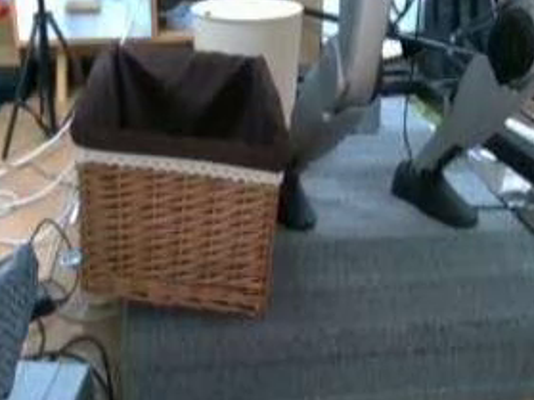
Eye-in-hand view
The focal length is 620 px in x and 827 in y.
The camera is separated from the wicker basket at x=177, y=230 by 93.8 cm.
